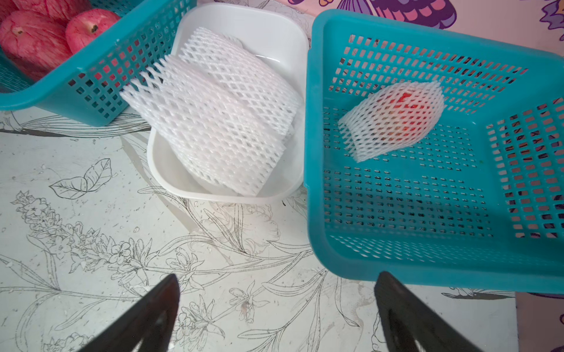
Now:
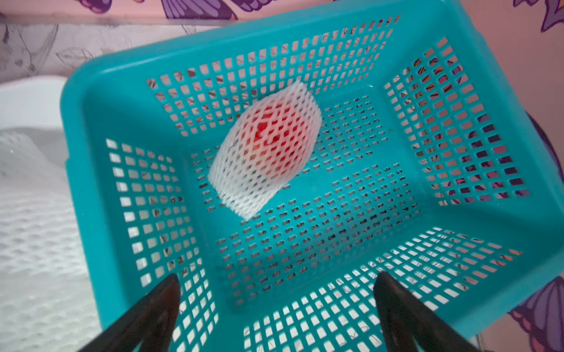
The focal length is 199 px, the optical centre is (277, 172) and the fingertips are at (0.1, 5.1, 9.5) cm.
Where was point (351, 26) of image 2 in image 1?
[489, 61]
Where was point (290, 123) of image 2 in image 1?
[426, 102]
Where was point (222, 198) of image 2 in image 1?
[352, 134]
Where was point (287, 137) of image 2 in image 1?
[421, 110]
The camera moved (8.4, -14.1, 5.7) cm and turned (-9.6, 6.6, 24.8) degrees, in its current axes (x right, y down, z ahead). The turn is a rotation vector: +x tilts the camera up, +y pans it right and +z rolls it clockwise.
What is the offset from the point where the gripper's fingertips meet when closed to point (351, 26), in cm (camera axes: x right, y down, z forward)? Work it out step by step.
Same point in image 1: (489, 61)
Lens distortion: small
With the camera's turn undone = (489, 61) rotated by (9.6, -6.6, -24.8) degrees = (399, -55)
Parallax in y = -55 - 26 = -81 px
Pixels from centre = -55 - 172 = -227 px
Depth = (focal length * move down - pixels from centre * move ahead) / parallax = (199 * (-14.1) - (-227) * 5.7) / (-81) = (-2805.9 - (-1293.9)) / (-81) = -1512 / (-81) = 18.7 cm
Right of the camera ~ 7.1 cm
Down from the camera ~ -12.9 cm
Offset = (right, down, depth) - fingertips = (7.1, -12.9, 18.7) - (0.1, 5.1, 9.5) = (7.0, -18.0, 9.2) cm
Between the fingers? no
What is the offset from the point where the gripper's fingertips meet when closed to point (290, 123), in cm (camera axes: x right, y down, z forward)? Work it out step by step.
Same point in image 1: (426, 102)
Lens distortion: small
With the camera's turn undone = (426, 102) rotated by (9.6, -6.6, -24.8) degrees = (356, 14)
Parallax in y = 14 - 123 = -109 px
Pixels from centre = 14 - 172 = -158 px
Depth = (focal length * move down - pixels from centre * move ahead) / parallax = (199 * (-14.1) - (-158) * 5.7) / (-109) = (-2805.9 - (-900.6)) / (-109) = -1905.3 / (-109) = 17.5 cm
Right of the camera ~ 1.2 cm
Down from the camera ~ -4.0 cm
Offset = (right, down, depth) - fingertips = (1.2, -4.0, 17.5) - (0.1, 5.1, 9.5) = (1.1, -9.1, 8.0) cm
Between the fingers? no
